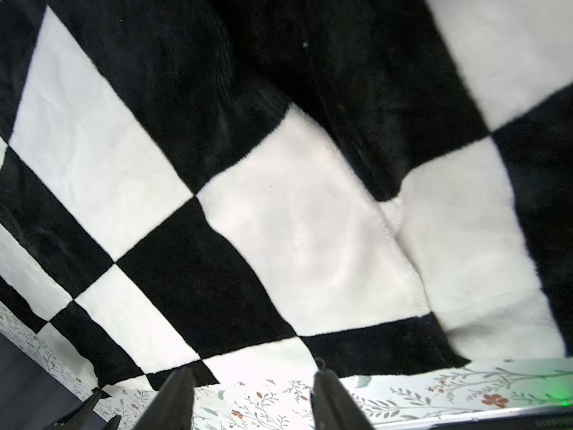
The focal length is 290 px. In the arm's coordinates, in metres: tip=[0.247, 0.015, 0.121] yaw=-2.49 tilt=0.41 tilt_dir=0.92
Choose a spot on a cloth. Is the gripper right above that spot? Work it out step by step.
Cloth: pixel (424, 217)
Spot straight below the gripper: (328, 216)
Offset right in the picture ≈ 0.052 m
Offset up in the picture ≈ 0.011 m
Picture right, in the arm's axes = (cos(yaw), sin(yaw)) = (cos(-2.49), sin(-2.49)) = (-0.795, -0.606)
Picture up, in the arm's axes = (-sin(yaw), cos(yaw)) = (0.606, -0.795)
Move = offset right × picture right + offset up × picture up = 0.052 × (-0.795, -0.606) + 0.011 × (0.606, -0.795) = (-0.035, -0.040) m
Target = tip + move = (0.247, 0.015) + (-0.035, -0.040) = (0.212, -0.025) m
Length of the move = √((-0.035)² + (-0.040)²) = 0.053 m
Lined up (within 0.02 m)? 0.053 ≥ 0.02, so no
